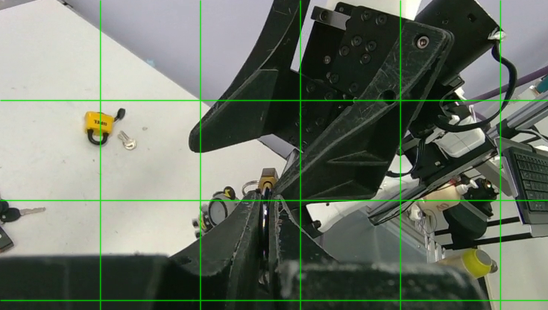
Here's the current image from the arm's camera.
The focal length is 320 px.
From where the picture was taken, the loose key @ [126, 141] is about six hundred forty-five millimetres away.
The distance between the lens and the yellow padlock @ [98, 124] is six hundred ten millimetres.
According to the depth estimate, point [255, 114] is two hundred ten millimetres from the camera.
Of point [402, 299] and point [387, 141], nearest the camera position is point [402, 299].
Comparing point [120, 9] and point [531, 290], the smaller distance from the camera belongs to point [120, 9].
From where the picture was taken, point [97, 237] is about five hundred seventeen millimetres away.
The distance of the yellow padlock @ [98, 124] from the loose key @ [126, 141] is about sixty-one millimetres.
